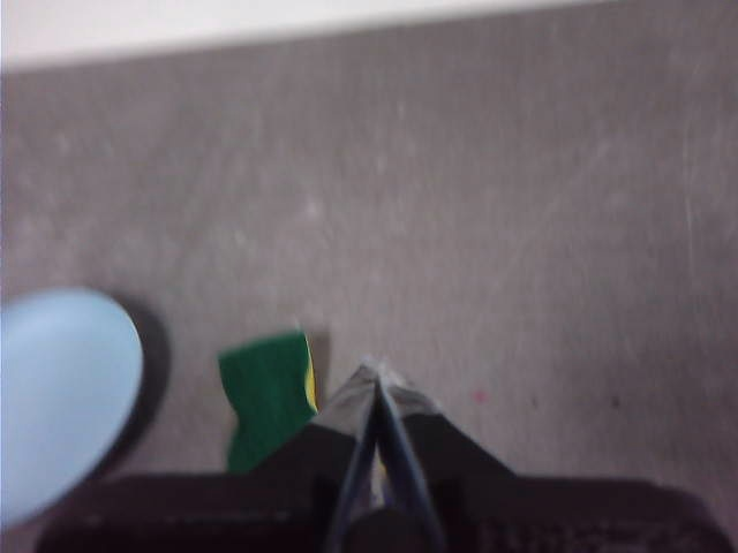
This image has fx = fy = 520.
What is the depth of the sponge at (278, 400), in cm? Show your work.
True span ≈ 5.9 cm
Edge pixels: (232, 404), (315, 398)
Span in the image = √((315 − 232)² + (404 − 398)²) = 83 px
Distance = focal length × true span / span in the image = 520 × 5.9 / 83 = 37.0 cm
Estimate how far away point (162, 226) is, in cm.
52.7
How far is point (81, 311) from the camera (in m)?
0.463
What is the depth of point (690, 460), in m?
0.333
